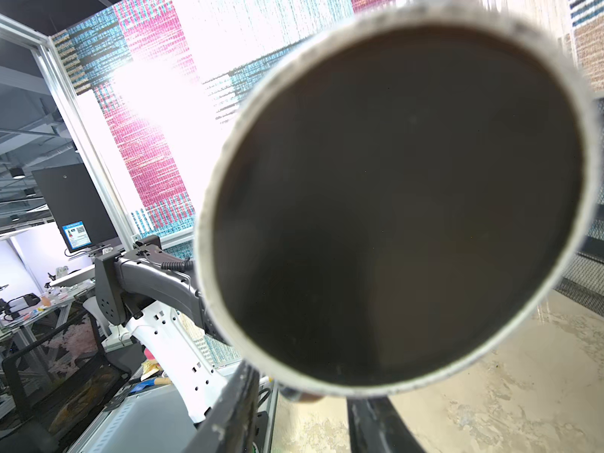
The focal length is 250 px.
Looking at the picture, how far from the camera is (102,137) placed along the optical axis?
66.7 cm

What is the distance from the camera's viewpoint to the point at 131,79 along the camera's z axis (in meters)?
0.633

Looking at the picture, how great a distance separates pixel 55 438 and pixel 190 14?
181.0 cm

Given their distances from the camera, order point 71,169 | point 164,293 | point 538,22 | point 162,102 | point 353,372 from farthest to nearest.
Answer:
point 71,169
point 162,102
point 538,22
point 164,293
point 353,372

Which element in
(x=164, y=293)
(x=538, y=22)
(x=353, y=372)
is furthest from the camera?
(x=538, y=22)

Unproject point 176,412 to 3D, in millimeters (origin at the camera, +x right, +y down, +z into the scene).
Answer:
(-325, 452, 667)

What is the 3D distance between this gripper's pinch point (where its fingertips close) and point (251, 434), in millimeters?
24

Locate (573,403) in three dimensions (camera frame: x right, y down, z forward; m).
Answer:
(0.413, 0.251, 0.387)

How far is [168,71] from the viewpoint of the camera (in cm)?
62.7

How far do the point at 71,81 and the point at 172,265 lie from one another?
0.627 meters

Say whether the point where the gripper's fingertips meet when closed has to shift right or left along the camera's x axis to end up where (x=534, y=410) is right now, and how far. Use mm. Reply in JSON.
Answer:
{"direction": "right", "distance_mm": 362}

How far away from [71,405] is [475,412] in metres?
1.842

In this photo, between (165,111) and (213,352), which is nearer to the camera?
(165,111)

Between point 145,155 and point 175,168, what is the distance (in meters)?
0.082

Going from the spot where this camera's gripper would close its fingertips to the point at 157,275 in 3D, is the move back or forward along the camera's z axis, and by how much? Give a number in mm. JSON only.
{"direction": "forward", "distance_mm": 255}

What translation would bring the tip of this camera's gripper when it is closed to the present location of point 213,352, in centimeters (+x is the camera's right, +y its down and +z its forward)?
(-27.2, 31.4, 70.1)

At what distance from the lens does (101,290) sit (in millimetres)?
401

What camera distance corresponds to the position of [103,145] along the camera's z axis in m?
0.672

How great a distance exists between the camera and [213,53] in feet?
2.018

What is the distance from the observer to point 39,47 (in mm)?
609

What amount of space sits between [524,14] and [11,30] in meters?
1.073

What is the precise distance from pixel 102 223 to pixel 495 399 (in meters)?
1.036

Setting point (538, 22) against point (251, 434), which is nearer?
point (251, 434)

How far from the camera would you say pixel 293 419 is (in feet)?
1.756

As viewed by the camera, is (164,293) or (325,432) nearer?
(164,293)

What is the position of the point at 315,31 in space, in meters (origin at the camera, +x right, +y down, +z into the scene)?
(0.033, -0.432, 0.598)

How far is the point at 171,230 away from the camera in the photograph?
0.719 metres
